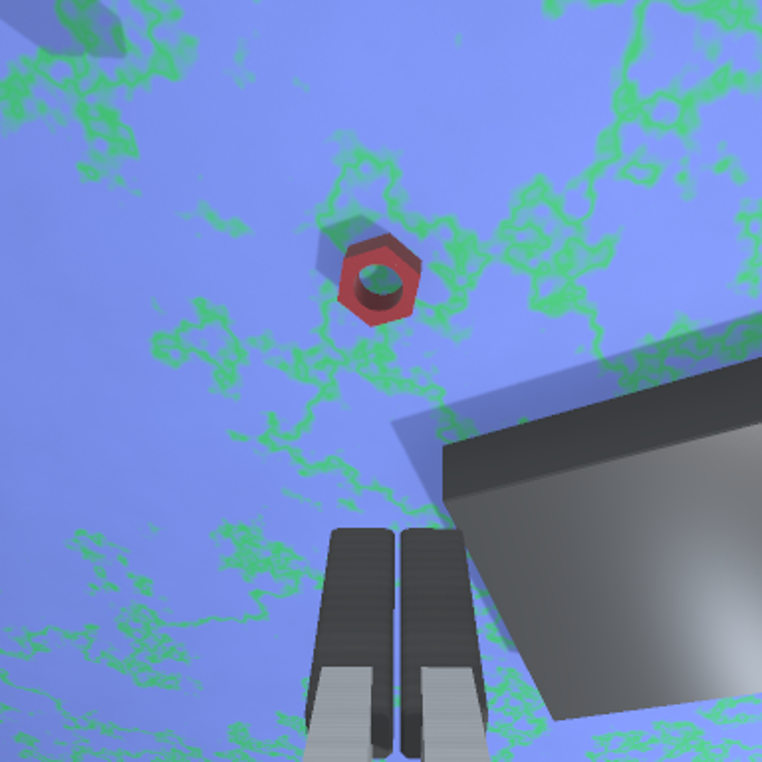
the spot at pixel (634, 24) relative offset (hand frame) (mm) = right: 65, up: 75 and forward: 121
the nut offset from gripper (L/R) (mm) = left: 6
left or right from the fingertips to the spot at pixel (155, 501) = left
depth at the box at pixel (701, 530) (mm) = 212
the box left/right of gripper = right
